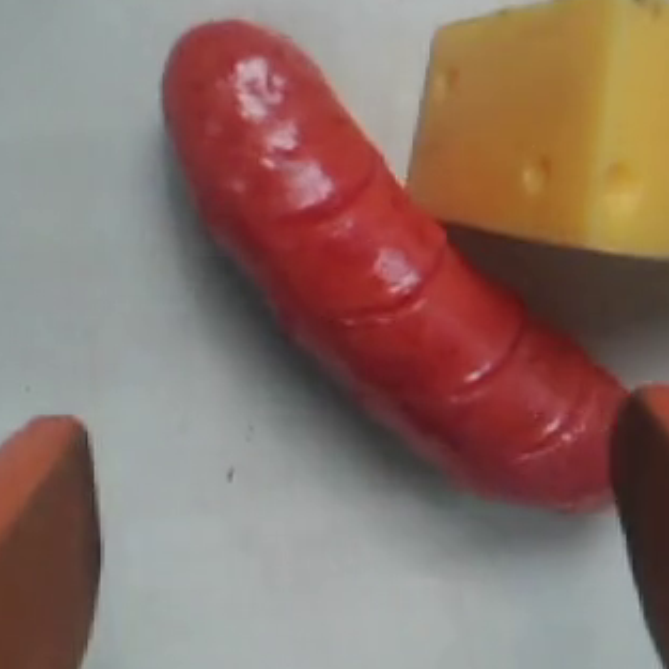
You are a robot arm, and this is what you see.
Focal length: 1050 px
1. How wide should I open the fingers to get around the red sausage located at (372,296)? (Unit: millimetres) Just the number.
27
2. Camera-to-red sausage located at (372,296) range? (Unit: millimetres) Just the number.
149
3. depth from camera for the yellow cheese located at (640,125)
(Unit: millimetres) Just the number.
139
